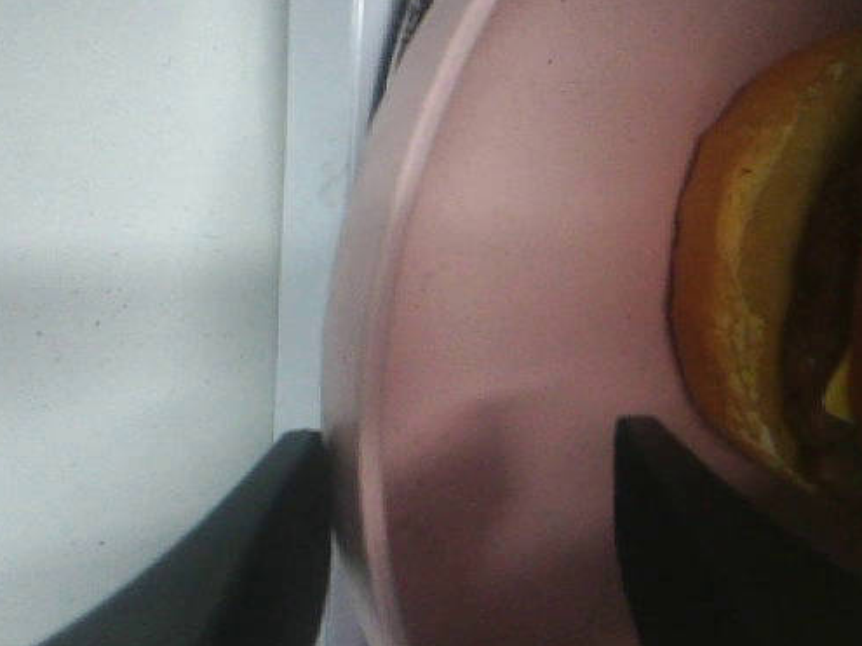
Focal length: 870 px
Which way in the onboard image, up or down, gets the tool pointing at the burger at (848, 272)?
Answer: up
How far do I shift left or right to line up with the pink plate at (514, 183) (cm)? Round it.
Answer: right by 1 cm
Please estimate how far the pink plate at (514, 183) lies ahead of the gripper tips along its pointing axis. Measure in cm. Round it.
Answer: 4 cm
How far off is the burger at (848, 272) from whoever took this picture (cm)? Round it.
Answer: 16 cm
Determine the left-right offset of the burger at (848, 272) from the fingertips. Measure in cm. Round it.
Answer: right by 7 cm
